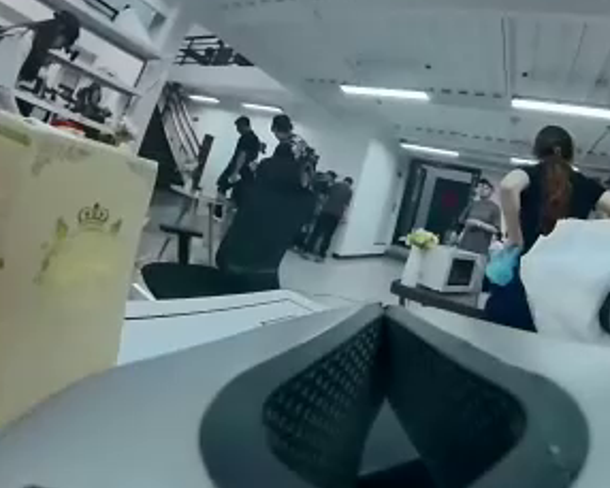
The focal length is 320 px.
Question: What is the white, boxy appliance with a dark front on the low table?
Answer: It looks like a microwave oven.

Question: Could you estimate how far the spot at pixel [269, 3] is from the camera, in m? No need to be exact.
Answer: Approx. 2.9 m.

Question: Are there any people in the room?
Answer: Yes, several people.

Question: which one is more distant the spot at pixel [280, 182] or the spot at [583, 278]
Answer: The spot at pixel [280, 182].

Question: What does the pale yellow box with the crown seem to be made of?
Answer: Cardboard or paperboard

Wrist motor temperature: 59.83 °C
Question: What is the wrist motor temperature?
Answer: The wrist motor temperature is 59.83 °C.

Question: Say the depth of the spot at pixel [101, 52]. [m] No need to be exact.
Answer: Approx. 6.3 m.

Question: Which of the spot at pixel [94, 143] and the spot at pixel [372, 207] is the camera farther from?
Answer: The spot at pixel [372, 207].

